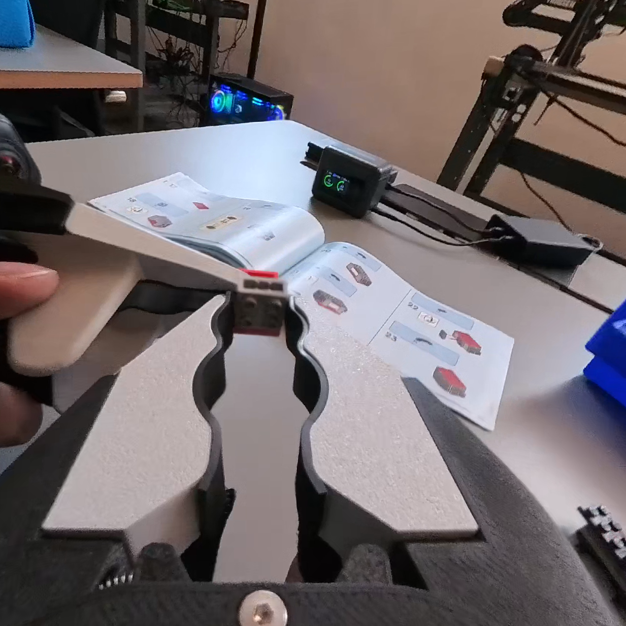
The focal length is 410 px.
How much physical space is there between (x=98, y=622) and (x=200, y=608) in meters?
0.01

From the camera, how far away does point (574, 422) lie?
31.0 centimetres

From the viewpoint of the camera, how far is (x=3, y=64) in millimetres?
772

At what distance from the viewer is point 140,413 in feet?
0.26

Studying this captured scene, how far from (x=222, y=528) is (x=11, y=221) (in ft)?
0.49

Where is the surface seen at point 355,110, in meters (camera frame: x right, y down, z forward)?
(0.252, -1.332, 2.866)

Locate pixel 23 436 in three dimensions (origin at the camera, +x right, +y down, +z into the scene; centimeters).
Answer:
(-10.3, 4.4, 13.1)

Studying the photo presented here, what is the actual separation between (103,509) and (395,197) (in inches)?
23.04

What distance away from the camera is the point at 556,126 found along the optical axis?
2.29m

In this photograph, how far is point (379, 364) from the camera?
0.10 meters

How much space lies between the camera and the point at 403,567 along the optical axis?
6.2cm

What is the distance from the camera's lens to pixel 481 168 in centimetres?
218.3

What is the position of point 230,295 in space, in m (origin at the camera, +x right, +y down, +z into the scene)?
(-0.027, -0.005, 0.127)

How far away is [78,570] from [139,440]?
0.02 meters

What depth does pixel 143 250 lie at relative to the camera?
0.13m

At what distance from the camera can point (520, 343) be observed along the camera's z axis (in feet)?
1.23
